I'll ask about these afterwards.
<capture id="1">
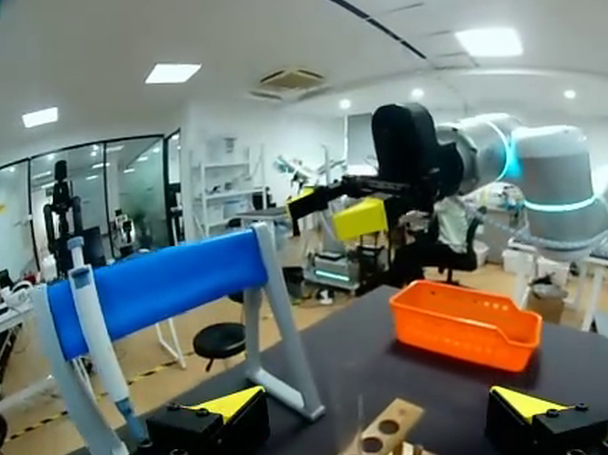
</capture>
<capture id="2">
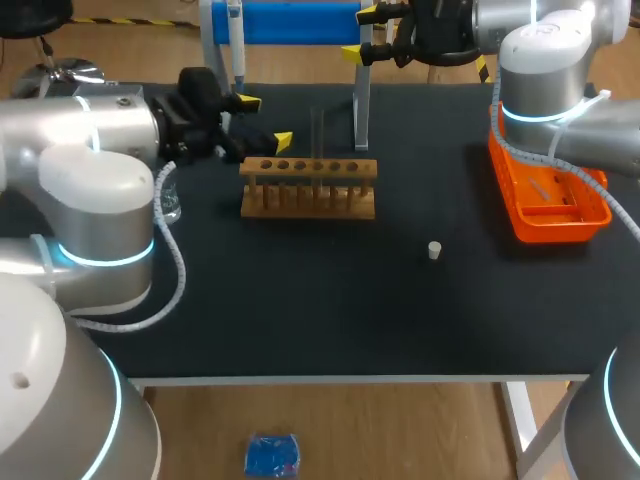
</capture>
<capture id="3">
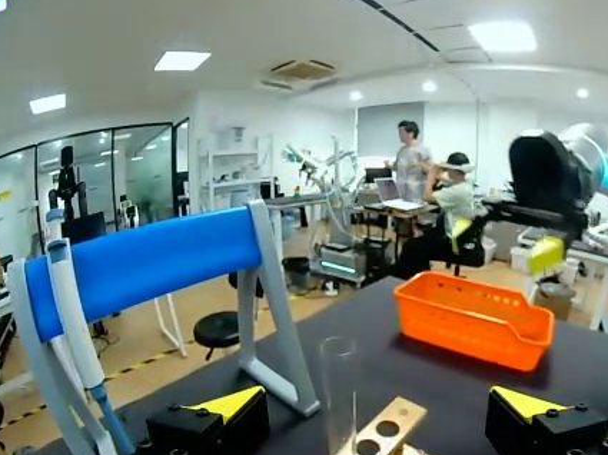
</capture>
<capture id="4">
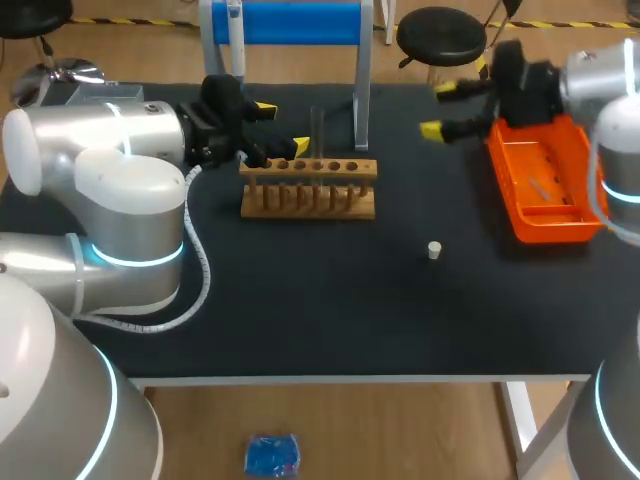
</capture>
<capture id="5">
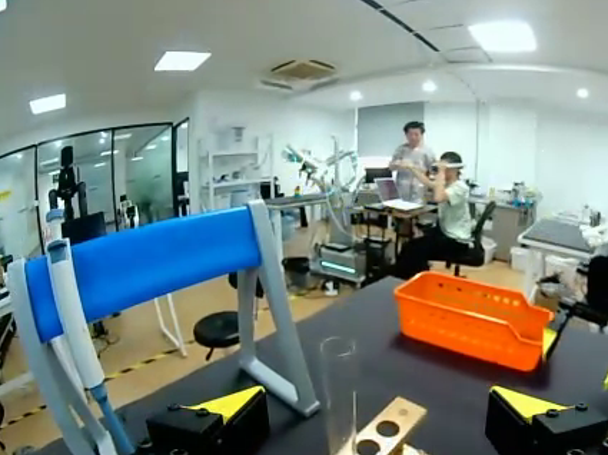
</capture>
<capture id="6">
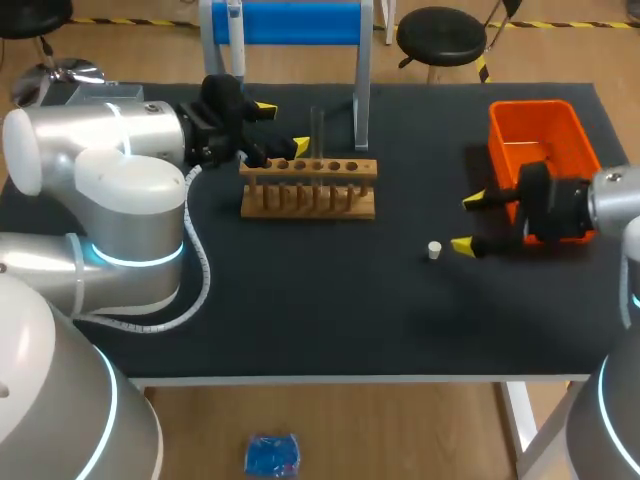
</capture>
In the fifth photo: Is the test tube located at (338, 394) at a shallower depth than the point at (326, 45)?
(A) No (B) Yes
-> (B) Yes
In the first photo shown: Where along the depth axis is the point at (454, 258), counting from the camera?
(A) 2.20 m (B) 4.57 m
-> (A) 2.20 m
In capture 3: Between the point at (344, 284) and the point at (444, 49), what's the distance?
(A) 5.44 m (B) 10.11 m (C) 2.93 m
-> (C) 2.93 m
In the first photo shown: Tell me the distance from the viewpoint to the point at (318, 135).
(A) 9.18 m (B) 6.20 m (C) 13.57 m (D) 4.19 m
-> (B) 6.20 m
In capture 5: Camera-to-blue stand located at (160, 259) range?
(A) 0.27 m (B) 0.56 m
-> (A) 0.27 m
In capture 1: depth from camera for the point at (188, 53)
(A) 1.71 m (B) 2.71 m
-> (B) 2.71 m
